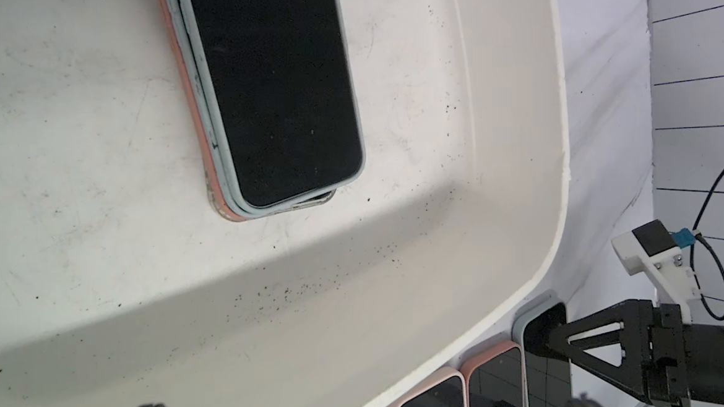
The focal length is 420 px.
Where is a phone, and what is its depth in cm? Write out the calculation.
Location: (260, 22)
Endpoints: (172, 38), (337, 0)
Span in pixels = √((337 - 172)² + (38 - 0)²) = 169 px
Physical span ≈ 8.1 cm
Depth = focal length · physical span / span in pixels = 420 · 8.1 / 169 = 20.1 cm
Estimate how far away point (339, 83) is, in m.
0.216
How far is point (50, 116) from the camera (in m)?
0.182
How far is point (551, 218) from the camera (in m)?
0.280
